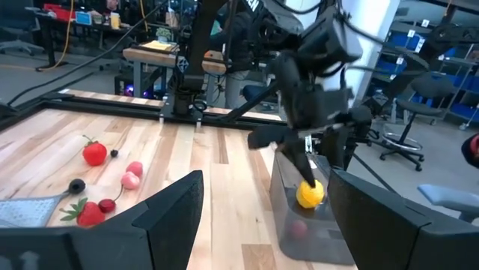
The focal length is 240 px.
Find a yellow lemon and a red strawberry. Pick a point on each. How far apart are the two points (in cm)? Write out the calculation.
Yellow lemon: at (310, 196), depth ~ 43.5 cm
Red strawberry: at (93, 153), depth ~ 46.1 cm
Gap across the image ~ 41.4 cm
Depth gap = 46.1 - 43.5 = 2.6 cm
Distance = sqrt(gap across the image**2 + depth gap**2) = sqrt(41.4**2 + 2.6**2) = 41.5 cm
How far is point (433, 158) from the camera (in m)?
3.503
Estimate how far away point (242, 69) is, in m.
2.114
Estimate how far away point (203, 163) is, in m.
0.549
